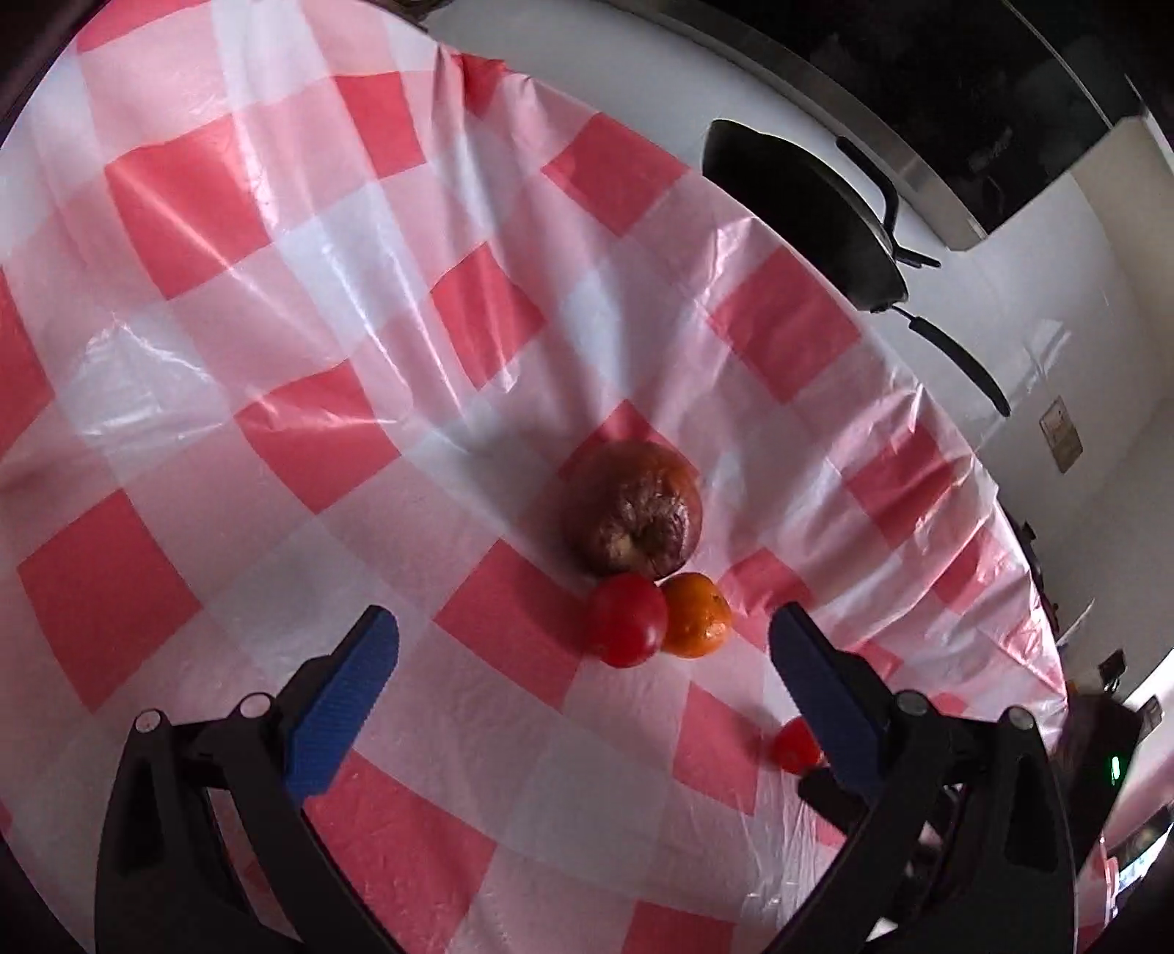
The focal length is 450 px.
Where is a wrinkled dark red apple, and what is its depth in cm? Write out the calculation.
Location: (635, 507)
Edges: (560, 502), (702, 514)
Span in the image = √((702 - 560)² + (514 - 502)²) = 143 px
Real span ≈ 6.2 cm
Depth = focal length · real span / span in the image = 450 · 6.2 / 143 = 19.5 cm
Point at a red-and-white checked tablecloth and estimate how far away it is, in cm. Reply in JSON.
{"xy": [309, 441], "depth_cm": 15.7}
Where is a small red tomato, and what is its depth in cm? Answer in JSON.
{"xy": [626, 621], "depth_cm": 16.6}
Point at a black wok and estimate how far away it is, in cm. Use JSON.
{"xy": [800, 213], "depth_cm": 34.8}
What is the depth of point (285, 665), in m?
0.103
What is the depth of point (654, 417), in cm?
22.5
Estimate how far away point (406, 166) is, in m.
0.157
